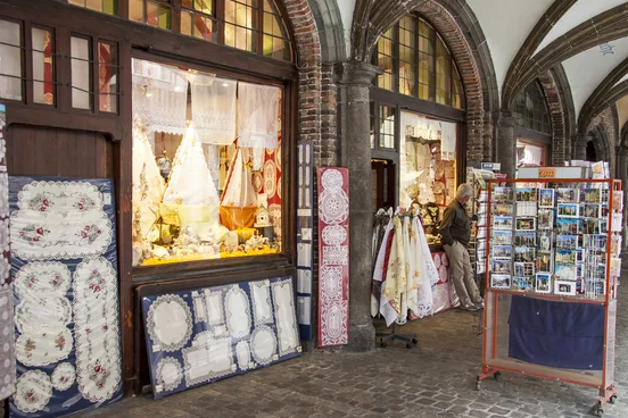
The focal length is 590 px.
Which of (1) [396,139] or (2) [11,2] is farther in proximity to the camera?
(1) [396,139]

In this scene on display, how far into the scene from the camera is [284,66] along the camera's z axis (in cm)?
692

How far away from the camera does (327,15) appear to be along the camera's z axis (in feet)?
22.2

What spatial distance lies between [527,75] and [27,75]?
854 centimetres

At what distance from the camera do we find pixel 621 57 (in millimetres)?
12831

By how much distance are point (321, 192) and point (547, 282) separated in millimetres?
2605

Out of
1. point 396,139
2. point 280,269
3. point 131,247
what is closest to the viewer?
point 131,247

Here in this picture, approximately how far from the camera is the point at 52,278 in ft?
15.6

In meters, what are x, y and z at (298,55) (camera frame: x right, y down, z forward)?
(-0.18, -1.82, 7.04)

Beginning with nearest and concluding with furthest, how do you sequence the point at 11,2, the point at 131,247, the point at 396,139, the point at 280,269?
1. the point at 11,2
2. the point at 131,247
3. the point at 280,269
4. the point at 396,139

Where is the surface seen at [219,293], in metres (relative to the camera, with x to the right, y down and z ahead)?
(-0.97, 0.86, 6.03)

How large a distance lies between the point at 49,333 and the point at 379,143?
522 centimetres

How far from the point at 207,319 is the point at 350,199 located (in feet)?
7.29

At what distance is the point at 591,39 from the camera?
33.8ft

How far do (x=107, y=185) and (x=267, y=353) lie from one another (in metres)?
2.46

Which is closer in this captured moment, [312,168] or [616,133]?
[312,168]

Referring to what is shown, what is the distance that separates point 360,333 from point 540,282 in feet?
7.58

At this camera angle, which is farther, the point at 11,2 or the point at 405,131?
the point at 405,131

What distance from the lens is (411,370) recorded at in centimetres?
614

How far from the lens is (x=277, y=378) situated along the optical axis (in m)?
5.88

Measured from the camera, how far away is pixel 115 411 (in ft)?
16.3

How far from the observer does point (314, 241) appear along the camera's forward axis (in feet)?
22.5

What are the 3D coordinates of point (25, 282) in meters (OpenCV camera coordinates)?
(-2.24, 0.57, 4.59)
